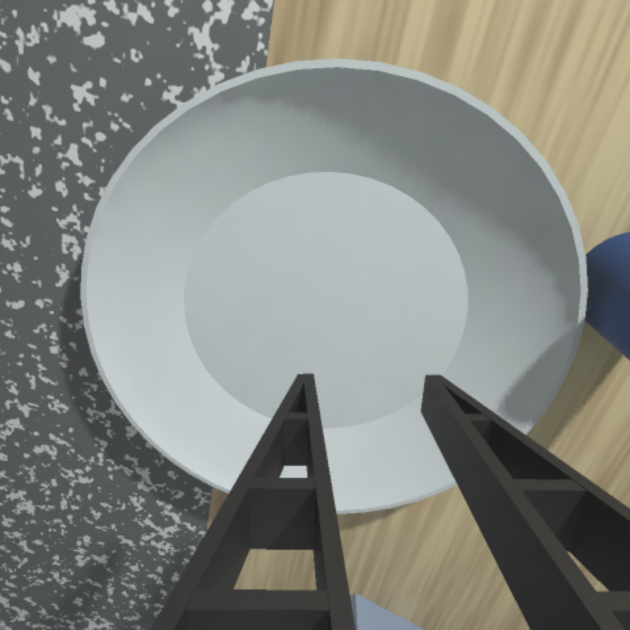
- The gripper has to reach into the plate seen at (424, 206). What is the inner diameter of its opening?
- approx. 0.194 meters
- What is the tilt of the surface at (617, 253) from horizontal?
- approx. 90°
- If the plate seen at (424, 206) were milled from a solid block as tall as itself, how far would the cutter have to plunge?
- approx. 0.020 meters
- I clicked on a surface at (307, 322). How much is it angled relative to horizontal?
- approx. 0°
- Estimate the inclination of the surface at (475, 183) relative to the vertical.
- approx. 63°
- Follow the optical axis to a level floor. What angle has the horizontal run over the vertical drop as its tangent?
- approx. 26°
